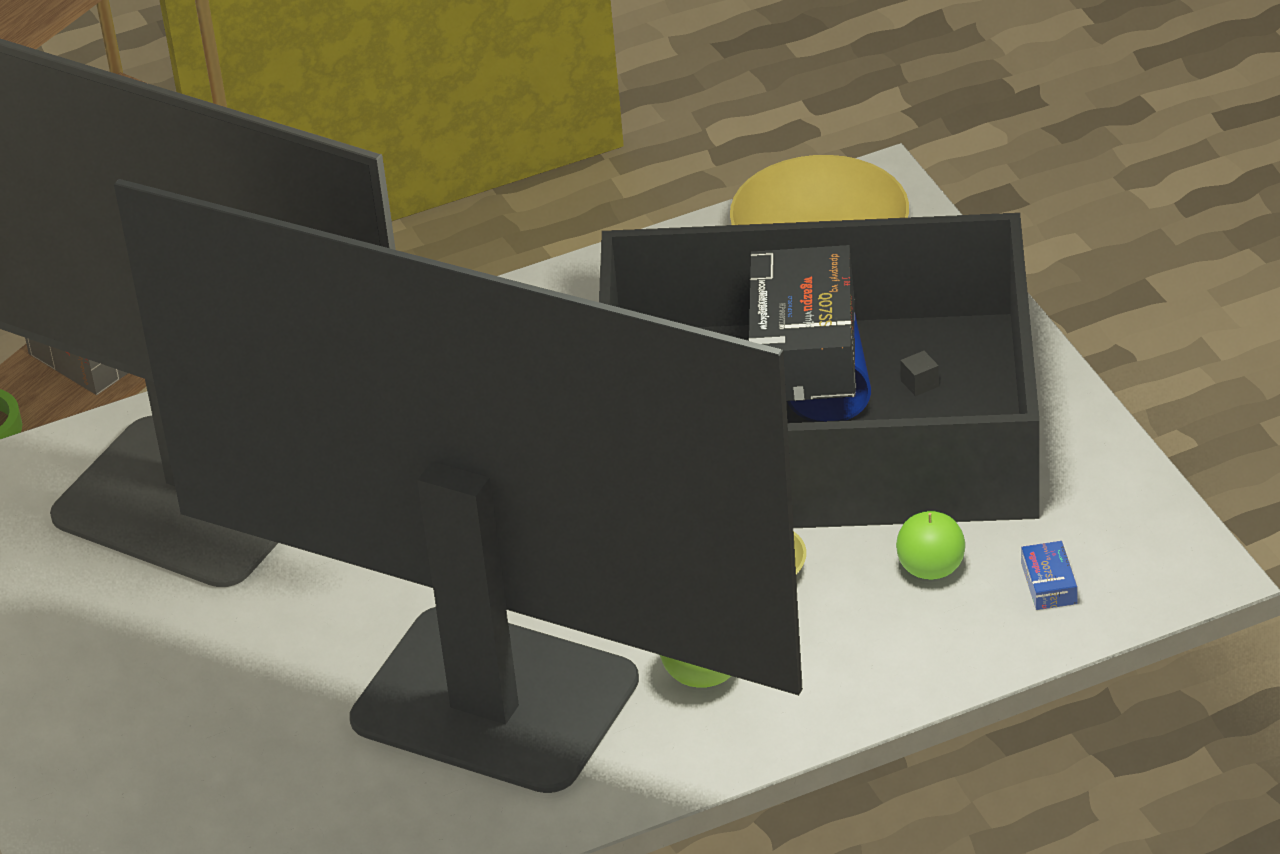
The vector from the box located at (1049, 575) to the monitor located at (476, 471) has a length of 56 cm.
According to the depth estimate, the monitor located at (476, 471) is 315 cm from the camera.
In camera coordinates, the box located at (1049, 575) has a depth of 338 cm.
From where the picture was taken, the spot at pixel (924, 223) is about 361 cm away.
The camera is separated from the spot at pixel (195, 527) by 353 cm.
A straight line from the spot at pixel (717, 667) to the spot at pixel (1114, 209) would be 192 cm long.
